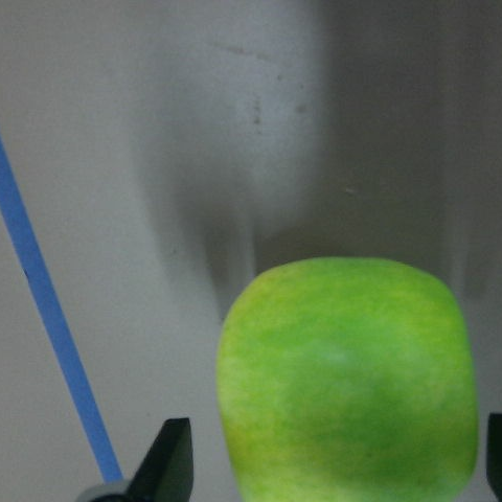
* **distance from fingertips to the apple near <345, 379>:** 58 mm.
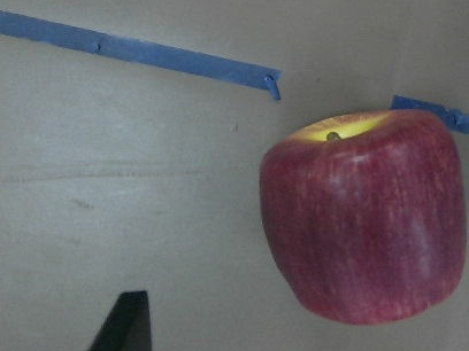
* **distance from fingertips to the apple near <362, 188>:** 37 mm.
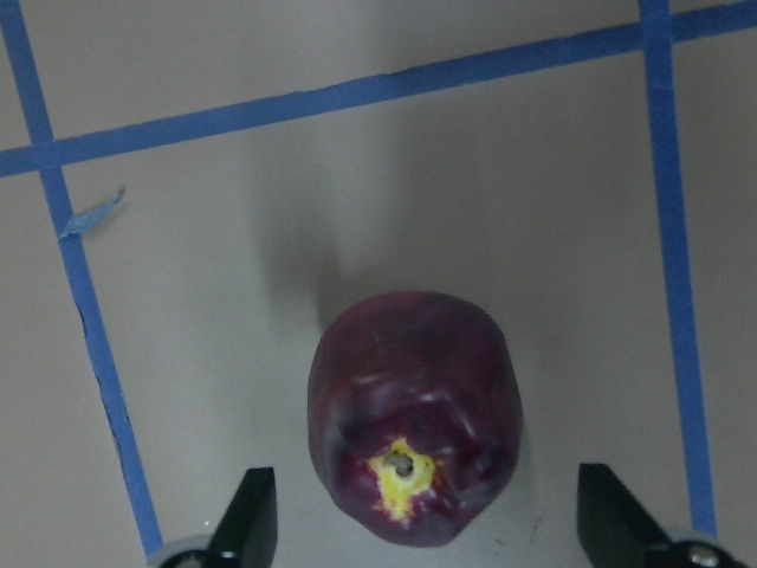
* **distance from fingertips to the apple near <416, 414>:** 24 mm.
